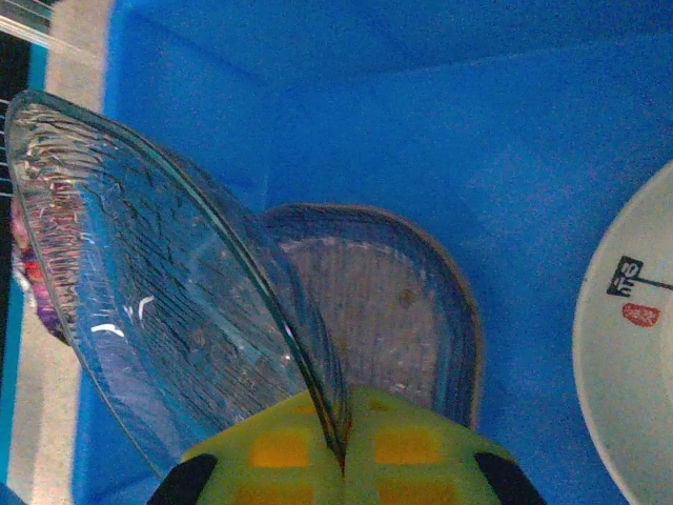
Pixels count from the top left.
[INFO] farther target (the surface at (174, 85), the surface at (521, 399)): the surface at (174, 85)
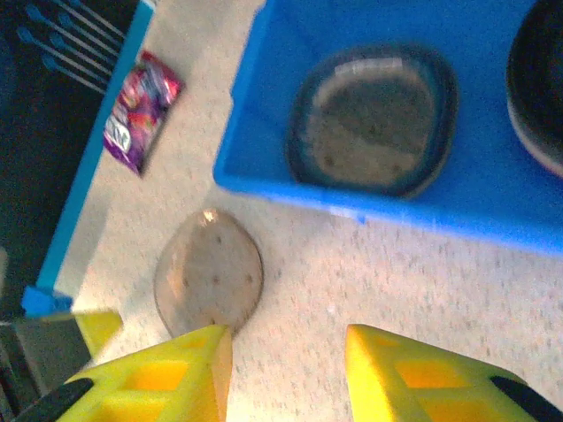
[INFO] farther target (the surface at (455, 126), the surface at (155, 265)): the surface at (155, 265)
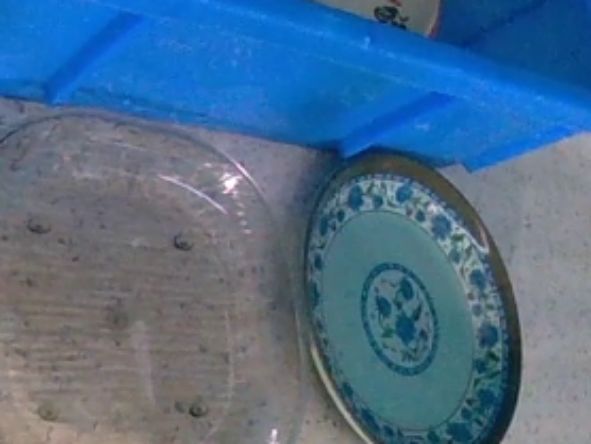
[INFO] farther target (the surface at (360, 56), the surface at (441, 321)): the surface at (441, 321)
